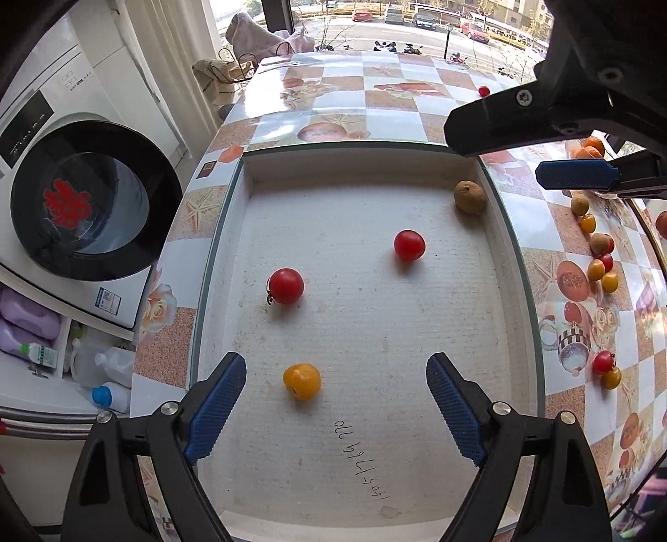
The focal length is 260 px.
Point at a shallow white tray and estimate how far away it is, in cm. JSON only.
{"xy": [495, 233], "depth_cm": 17.0}
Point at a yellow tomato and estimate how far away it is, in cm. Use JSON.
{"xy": [302, 381], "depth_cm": 13.7}
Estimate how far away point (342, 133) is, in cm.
24.5
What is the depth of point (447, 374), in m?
0.09
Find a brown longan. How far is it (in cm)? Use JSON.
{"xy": [470, 196], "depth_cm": 17.7}
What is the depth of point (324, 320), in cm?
16.7
